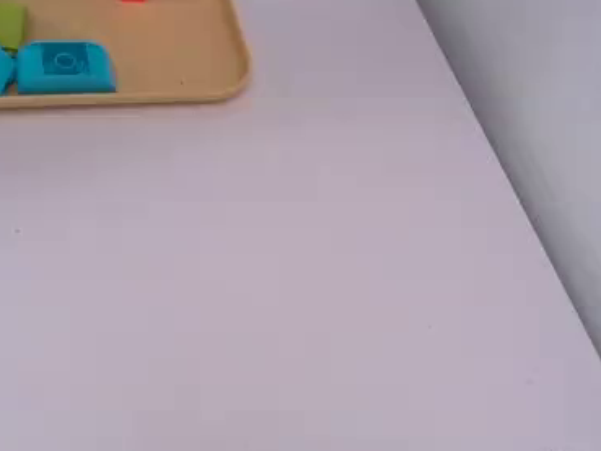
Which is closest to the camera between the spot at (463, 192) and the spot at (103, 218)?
the spot at (103, 218)
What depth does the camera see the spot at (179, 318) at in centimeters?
Its depth is about 35.8 centimeters.
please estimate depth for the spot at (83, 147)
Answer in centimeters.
40.1 centimeters or so.
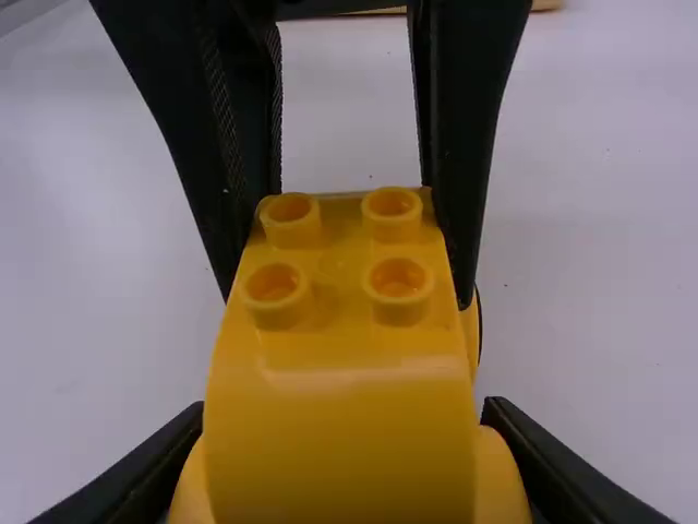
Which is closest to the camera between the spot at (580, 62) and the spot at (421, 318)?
the spot at (421, 318)
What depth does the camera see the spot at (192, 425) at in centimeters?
Its depth is about 8.2 centimeters.
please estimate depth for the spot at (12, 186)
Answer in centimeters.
19.6 centimeters or so.
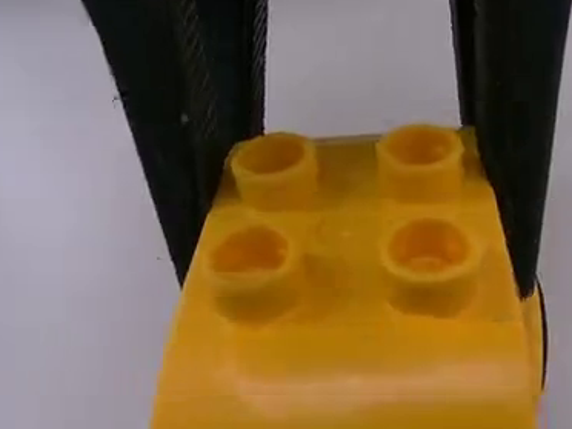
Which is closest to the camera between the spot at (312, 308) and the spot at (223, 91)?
the spot at (312, 308)
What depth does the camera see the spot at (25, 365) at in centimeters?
Its depth is about 13.4 centimeters.
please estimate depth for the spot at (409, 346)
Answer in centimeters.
5.7 centimeters or so.
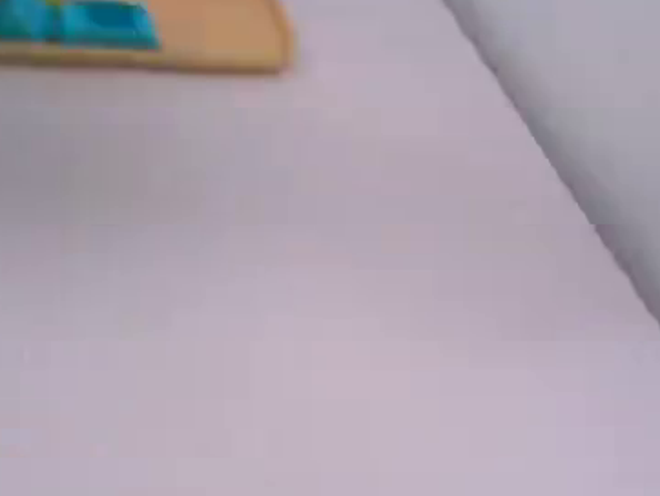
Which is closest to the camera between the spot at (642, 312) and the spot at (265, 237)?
the spot at (265, 237)
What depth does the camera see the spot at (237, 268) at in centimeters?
Its depth is about 38.4 centimeters.
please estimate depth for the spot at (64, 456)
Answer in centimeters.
29.0 centimeters or so.
